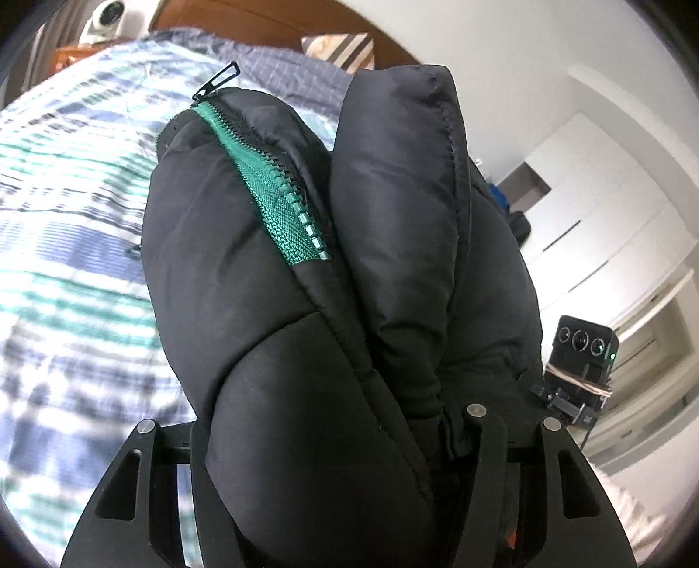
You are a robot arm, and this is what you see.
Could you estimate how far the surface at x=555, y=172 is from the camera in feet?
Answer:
Approx. 6.2 feet
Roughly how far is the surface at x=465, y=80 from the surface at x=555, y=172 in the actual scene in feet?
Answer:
Approx. 4.2 feet
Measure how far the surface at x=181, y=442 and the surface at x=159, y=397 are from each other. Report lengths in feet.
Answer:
Approx. 0.4 feet
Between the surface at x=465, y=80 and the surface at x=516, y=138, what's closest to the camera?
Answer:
The surface at x=465, y=80
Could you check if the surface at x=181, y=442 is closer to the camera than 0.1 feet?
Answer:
No
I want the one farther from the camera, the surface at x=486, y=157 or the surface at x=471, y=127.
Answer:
The surface at x=486, y=157
